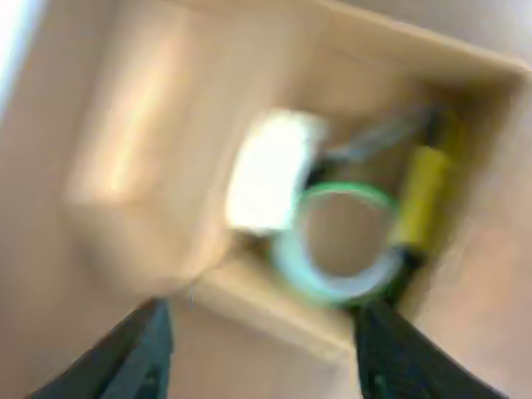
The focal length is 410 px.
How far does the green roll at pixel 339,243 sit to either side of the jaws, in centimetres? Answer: right 5.8 cm
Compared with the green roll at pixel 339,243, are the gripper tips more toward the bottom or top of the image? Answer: bottom
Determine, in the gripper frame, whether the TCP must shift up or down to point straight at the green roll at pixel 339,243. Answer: down
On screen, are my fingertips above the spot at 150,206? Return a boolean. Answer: false
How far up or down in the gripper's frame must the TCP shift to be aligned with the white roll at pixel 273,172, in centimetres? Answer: down 5.6 cm
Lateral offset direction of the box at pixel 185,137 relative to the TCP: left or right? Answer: left
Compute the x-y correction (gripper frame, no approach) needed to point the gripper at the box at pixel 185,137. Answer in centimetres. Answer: left 8.1 cm; down 6.4 cm
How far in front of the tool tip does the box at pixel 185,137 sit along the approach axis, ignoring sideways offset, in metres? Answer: approximately 0.288 m
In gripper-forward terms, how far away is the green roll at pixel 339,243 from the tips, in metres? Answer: approximately 0.214 m
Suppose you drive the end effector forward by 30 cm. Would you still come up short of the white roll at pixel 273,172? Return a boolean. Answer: false
